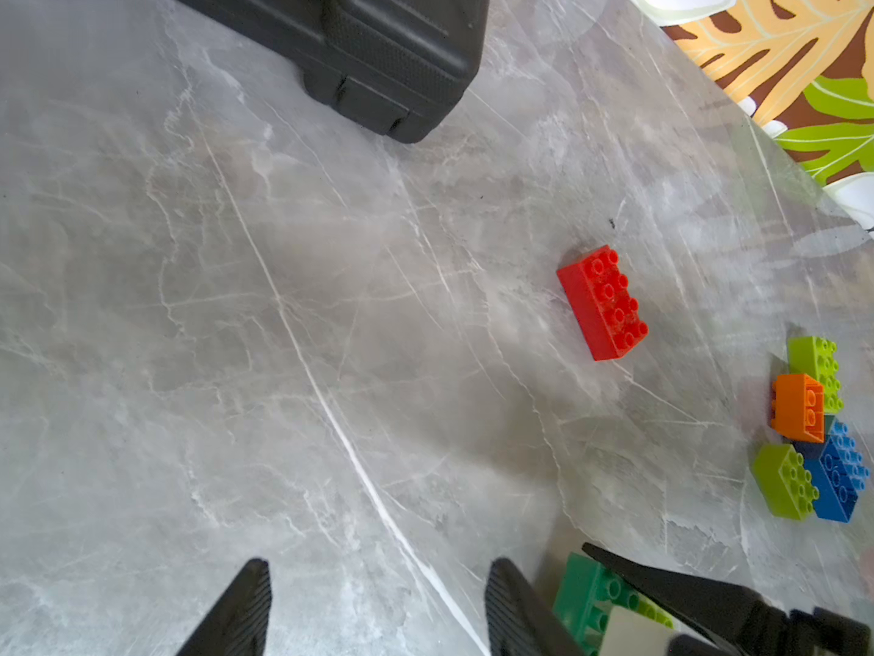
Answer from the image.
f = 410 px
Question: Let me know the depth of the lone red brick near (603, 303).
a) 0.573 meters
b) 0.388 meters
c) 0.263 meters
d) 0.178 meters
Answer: c) 0.263 meters

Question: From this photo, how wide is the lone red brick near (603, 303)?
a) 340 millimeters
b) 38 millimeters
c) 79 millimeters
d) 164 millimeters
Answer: b) 38 millimeters

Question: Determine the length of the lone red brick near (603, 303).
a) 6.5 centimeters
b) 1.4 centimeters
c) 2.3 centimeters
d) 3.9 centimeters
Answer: a) 6.5 centimeters

